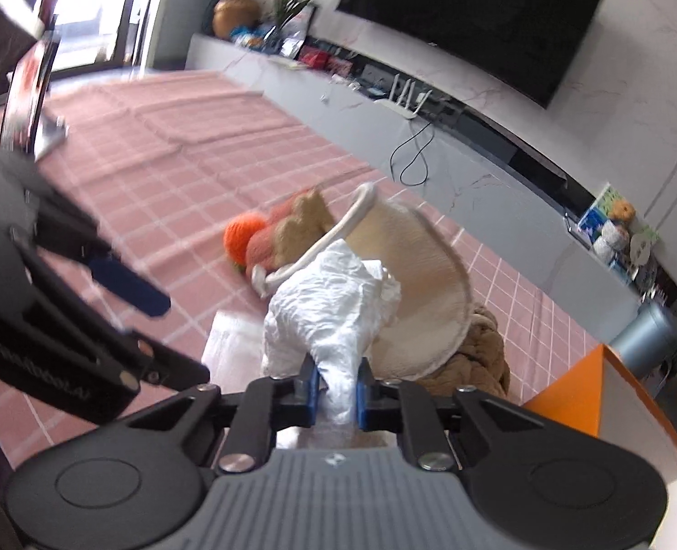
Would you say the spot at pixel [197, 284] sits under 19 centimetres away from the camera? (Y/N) N.
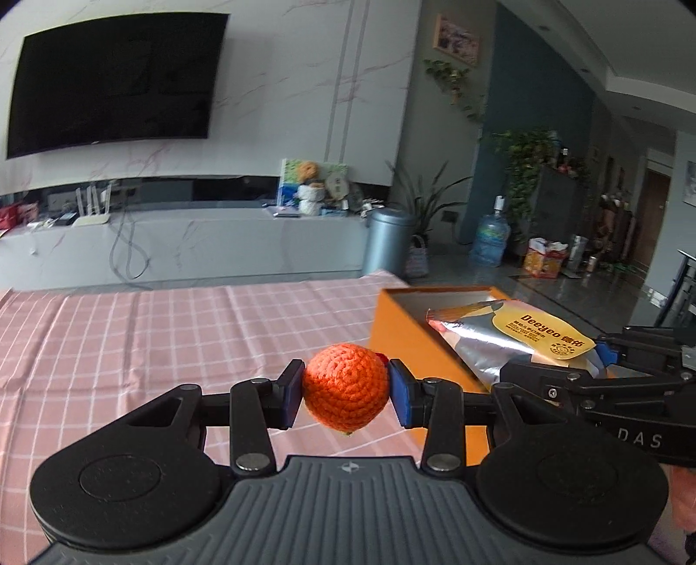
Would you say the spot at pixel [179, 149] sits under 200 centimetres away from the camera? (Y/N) Y.
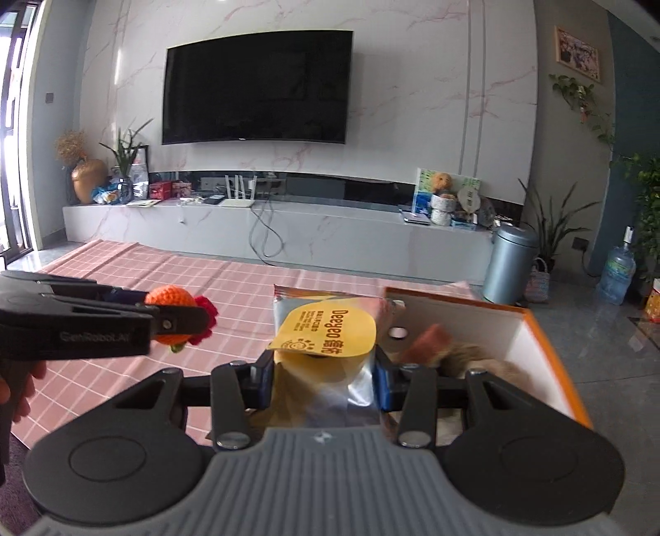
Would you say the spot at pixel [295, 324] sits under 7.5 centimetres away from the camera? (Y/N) N.
